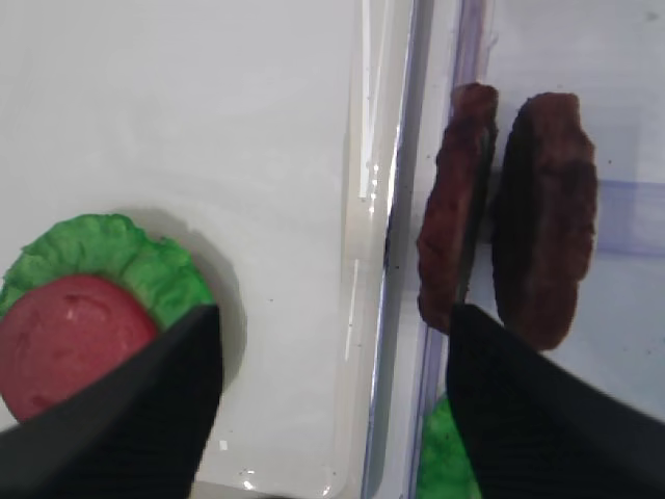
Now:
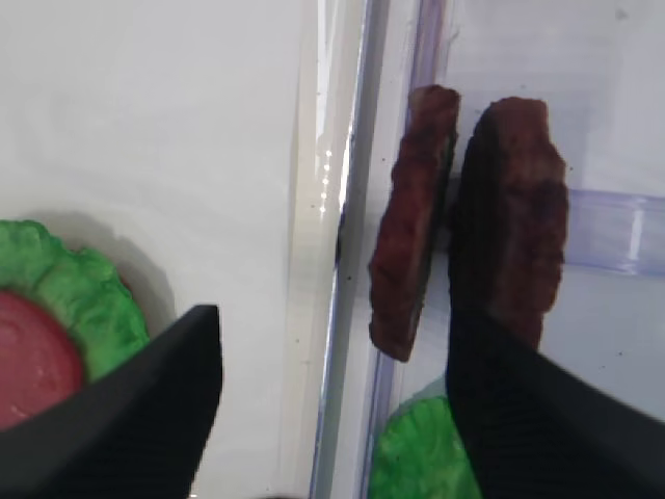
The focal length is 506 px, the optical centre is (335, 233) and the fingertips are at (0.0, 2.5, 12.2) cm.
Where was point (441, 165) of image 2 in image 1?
[480, 152]
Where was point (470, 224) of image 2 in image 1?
[510, 210]
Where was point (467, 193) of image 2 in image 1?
[507, 184]
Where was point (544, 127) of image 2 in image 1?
[576, 116]
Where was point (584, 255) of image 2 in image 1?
[623, 241]
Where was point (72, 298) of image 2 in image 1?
[152, 283]
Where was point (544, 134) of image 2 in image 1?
[575, 122]
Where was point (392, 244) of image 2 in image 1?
[437, 220]
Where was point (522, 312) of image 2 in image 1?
[557, 280]
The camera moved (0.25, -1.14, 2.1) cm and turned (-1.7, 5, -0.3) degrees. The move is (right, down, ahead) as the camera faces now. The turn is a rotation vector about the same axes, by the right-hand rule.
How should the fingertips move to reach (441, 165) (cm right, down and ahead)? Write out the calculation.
Same point in image 1: (480, 152)
Lens distortion: small
Without the rotation = (480, 152) rotated by (1.7, -5, 0.3) degrees = (434, 139)
Disparity in y = 139 − 165 = -26 px
Pixels from centre = 139 − 233 = -94 px
Depth = (focal length × move down − pixels from centre × move ahead) / disparity = (506 × (-1.14) − (-94) × 2.1) / (-26) = (-576.84 − (-197.4)) / (-26) = -379.44 / (-26) = 14.6 cm
Right of the camera = (x − centre x) × depth / focal length = (441 − 335) × 14.6 / 506 = 3.1 cm
Down from the camera = (y − centre y) × depth / focal length = (165 − 233) × 14.6 / 506 = -2.0 cm
From the fingertips = (right, down, depth) − fingertips = (3.1, -2.0, 14.6) − (0.0, 2.5, 12.2) = (3.1, -4.5, 2.4) cm
Between the fingers? no
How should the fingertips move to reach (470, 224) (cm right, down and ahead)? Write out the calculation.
Same point in image 1: (510, 210)
Lens distortion: small
Without the rotation = (510, 210) rotated by (1.7, -5, 0.3) degrees = (462, 196)
Disparity in y = 196 − 224 = -28 px
Pixels from centre = 196 − 233 = -37 px
Depth = (focal length × move down − pixels from centre × move ahead) / disparity = (506 × (-1.14) − (-37) × 2.1) / (-28) = (-576.84 − (-77.7)) / (-28) = -499.14 / (-28) = 17.8 cm
Right of the camera = (x − centre x) × depth / focal length = (470 − 335) × 17.8 / 506 = 4.7 cm
Down from the camera = (y − centre y) × depth / focal length = (224 − 233) × 17.8 / 506 = -0.3 cm
From the fingertips = (right, down, depth) − fingertips = (4.7, -0.3, 17.8) − (0.0, 2.5, 12.2) = (4.7, -2.8, 5.6) cm
Between the fingers? no
